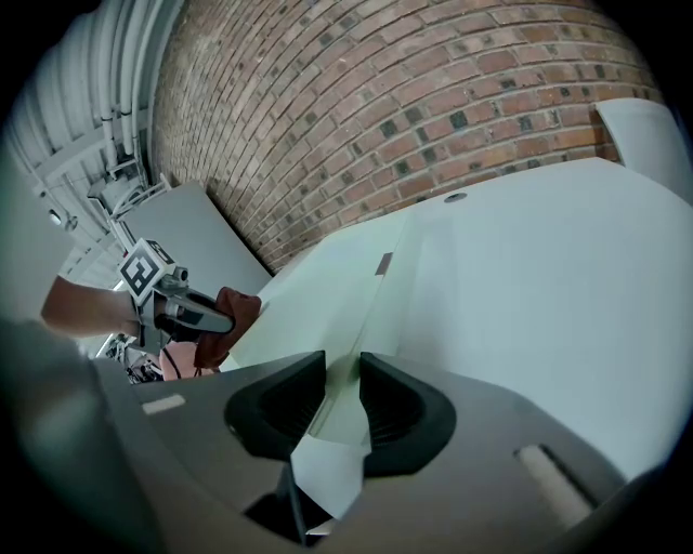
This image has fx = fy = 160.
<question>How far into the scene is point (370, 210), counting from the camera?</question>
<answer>Estimated at 55.6 cm.</answer>
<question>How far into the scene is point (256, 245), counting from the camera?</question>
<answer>Estimated at 101.2 cm.</answer>
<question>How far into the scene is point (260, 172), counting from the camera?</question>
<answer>Estimated at 61.8 cm.</answer>
